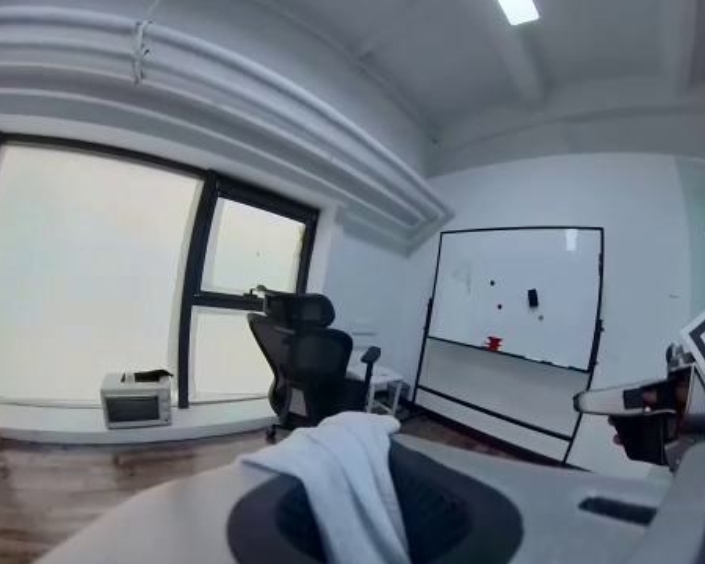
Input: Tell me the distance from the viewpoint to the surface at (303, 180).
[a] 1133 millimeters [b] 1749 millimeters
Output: b
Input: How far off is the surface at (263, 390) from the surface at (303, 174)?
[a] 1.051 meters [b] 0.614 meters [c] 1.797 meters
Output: c
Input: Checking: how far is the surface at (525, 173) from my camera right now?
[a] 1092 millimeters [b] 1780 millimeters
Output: b
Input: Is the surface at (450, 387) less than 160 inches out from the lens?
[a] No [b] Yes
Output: b
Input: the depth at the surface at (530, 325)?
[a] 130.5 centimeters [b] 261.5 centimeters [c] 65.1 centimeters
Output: a
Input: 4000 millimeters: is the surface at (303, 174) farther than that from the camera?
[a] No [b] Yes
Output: a
